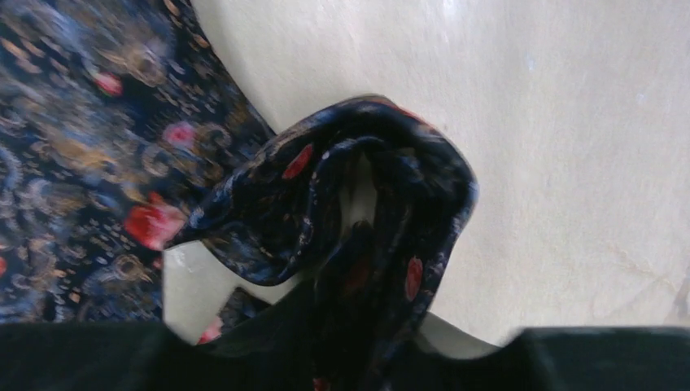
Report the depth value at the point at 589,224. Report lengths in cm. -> 16.9 cm
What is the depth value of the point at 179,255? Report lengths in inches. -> 5.5 in
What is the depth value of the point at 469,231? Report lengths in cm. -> 15.9 cm
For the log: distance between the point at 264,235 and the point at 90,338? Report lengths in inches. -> 3.8 in
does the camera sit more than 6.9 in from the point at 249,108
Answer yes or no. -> no
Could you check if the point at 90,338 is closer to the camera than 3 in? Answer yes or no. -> yes
